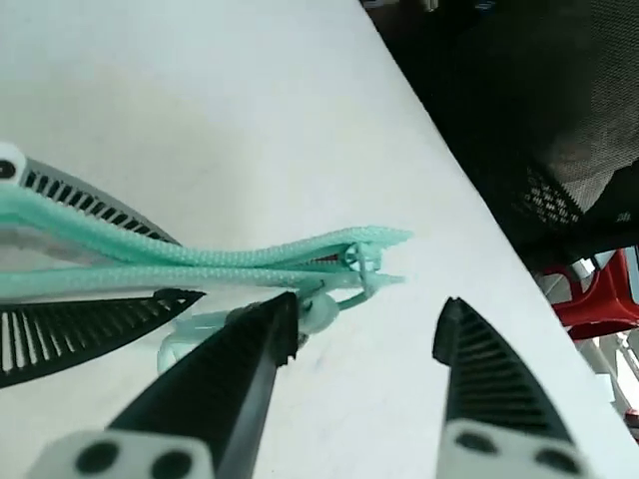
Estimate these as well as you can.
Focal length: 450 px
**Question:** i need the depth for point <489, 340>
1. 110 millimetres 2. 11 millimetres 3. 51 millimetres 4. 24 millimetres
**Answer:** 1.

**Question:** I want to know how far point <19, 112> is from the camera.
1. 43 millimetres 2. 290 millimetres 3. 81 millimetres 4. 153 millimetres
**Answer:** 2.

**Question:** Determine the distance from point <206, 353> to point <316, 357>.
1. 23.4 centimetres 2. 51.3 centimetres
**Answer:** 1.

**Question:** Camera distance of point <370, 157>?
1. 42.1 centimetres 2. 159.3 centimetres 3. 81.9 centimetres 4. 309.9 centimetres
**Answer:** 1.

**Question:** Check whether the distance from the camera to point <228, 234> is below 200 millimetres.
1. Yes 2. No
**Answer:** 2.

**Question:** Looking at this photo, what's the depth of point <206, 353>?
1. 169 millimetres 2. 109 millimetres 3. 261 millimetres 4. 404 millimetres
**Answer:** 2.

